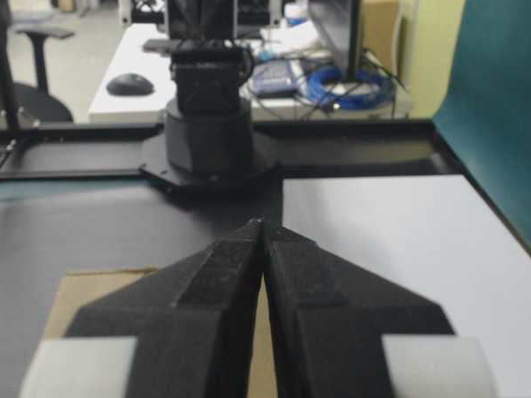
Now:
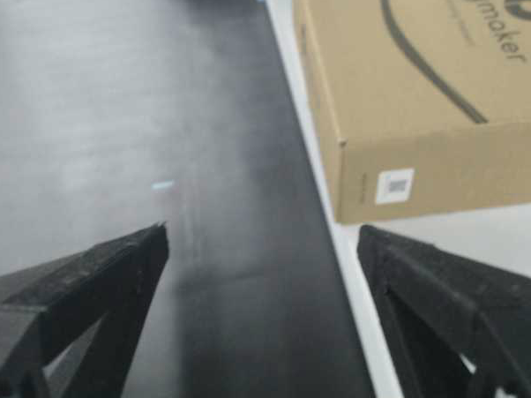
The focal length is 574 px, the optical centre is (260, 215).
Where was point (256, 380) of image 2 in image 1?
out of view
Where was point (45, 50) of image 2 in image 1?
[71, 262]
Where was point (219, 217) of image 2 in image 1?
out of view
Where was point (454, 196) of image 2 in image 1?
out of view
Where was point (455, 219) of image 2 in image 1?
out of view
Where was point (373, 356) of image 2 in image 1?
out of view
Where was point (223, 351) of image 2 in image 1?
out of view
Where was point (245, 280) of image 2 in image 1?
out of view
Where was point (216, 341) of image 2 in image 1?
out of view
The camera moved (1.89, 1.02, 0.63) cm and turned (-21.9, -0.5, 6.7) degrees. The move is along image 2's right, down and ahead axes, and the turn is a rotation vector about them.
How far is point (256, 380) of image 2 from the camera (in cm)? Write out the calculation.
In image 1: out of view, so can't triangulate
Estimated depth ≈ 37.9 cm
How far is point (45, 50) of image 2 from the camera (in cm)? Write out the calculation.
In image 1: (71, 262)
Lens distortion: small
Without the rotation = (71, 262) rotated by (21.9, 0.5, -6.7) degrees = (64, 61)
Parallax in x = 64 - 45 = 19 px
Pixels from centre = 64 - 260 = -196 px
Depth = (focal length × move right - pixels from centre × move ahead) / parallax = (574 × 1.89 - (-196) × 0.63) / 19 = (1084.86 - (-123.48)) / 19 = 1208.34 / 19 = 63.6 cm
